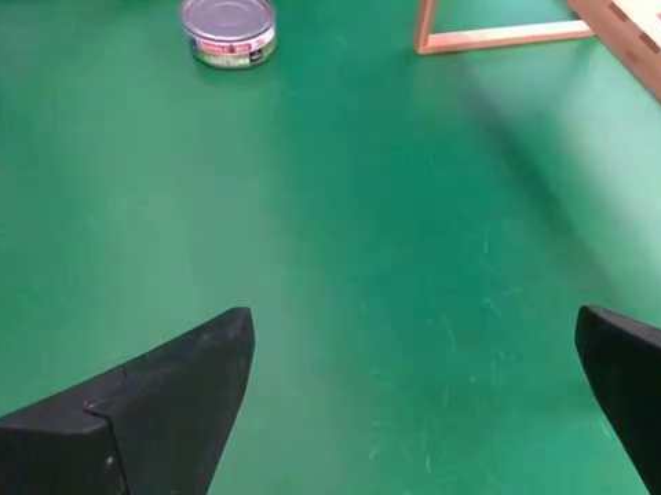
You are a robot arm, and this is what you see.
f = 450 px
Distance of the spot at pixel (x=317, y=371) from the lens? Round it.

Depth: 29 centimetres.

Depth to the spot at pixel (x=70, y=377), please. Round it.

Approximately 28 centimetres.

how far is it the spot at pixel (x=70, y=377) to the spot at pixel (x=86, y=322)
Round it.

approx 4 centimetres

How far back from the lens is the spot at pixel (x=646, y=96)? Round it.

46 centimetres.

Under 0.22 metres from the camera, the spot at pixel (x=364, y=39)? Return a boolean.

false

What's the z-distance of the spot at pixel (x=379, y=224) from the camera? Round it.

Roughly 35 centimetres.

